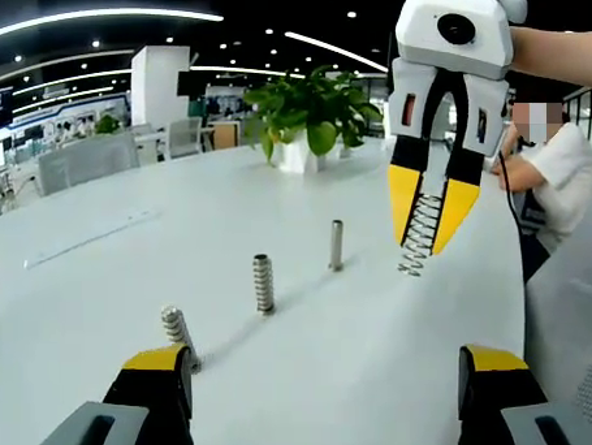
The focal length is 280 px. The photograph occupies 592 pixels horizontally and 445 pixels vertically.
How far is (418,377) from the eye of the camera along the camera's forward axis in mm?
164

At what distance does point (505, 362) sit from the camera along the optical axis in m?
0.070

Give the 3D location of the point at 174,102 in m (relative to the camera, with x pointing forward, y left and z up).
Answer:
(4.407, 2.266, 2.214)

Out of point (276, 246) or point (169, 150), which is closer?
point (276, 246)

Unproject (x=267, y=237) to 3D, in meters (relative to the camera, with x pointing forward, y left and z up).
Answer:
(0.388, 0.040, -0.021)

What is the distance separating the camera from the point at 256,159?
0.980 meters

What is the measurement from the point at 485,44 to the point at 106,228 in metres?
0.565

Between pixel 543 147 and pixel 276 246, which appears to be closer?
pixel 276 246

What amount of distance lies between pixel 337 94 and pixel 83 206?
69.6cm

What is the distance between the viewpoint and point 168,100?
4311 mm

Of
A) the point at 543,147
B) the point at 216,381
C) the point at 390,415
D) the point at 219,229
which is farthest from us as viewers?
the point at 543,147

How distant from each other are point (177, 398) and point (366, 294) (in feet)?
0.728

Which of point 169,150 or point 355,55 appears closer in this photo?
point 169,150

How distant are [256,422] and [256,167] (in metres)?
0.761

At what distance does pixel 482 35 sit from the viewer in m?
0.103

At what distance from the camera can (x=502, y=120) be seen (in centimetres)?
13.2

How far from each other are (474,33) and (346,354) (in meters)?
0.236

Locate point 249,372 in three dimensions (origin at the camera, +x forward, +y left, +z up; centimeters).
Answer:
(17.8, 3.6, -10.9)

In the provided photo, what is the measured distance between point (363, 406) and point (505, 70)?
0.241 metres

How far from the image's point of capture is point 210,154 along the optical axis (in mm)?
1135

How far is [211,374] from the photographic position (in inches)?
6.87

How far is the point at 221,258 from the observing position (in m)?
0.334

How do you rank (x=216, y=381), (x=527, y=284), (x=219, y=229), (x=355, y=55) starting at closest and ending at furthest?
(x=216, y=381), (x=527, y=284), (x=219, y=229), (x=355, y=55)
